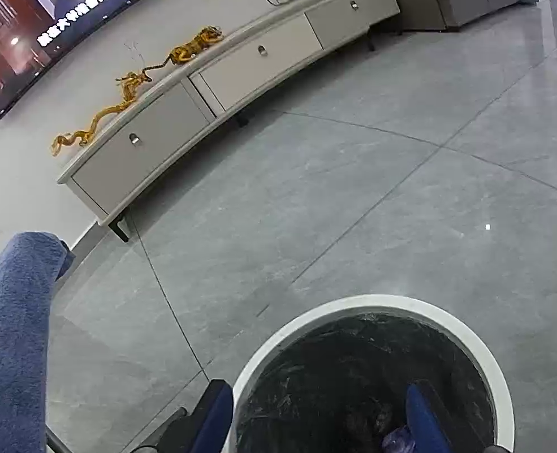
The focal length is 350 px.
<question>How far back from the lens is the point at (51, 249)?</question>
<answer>44.7 centimeters</answer>
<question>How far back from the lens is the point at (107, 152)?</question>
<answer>124.1 centimeters</answer>
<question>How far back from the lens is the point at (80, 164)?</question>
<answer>119.3 centimeters</answer>
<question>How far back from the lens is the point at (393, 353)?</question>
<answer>31.5 centimeters</answer>
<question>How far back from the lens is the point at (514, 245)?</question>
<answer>54.7 centimeters</answer>
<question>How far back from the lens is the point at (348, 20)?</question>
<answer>151.7 centimeters</answer>
